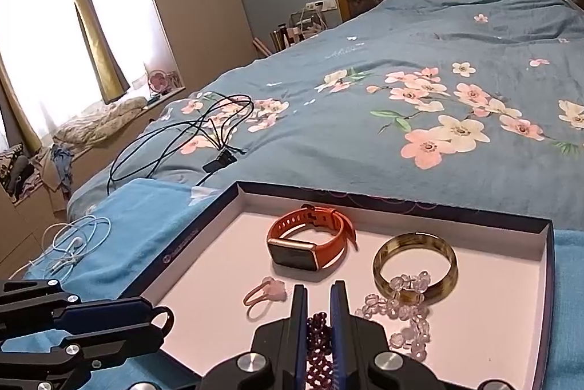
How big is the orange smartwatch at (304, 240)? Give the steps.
True span ≈ 7.1 cm
Endpoints: (271, 257), (349, 219)
Span in pixels = √((349 − 271)² + (257 − 219)²) = 87 px
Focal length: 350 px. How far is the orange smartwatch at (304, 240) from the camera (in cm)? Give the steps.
Depth = focal length × true span / span in pixels = 350 × 7.1 / 87 = 28.6 cm
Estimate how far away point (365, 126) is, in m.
0.55
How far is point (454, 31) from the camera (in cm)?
107.1
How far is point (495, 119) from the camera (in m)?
0.53
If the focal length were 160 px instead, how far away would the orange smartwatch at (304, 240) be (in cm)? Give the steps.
Depth = focal length × true span / span in pixels = 160 × 7.1 / 87 = 13.1 cm
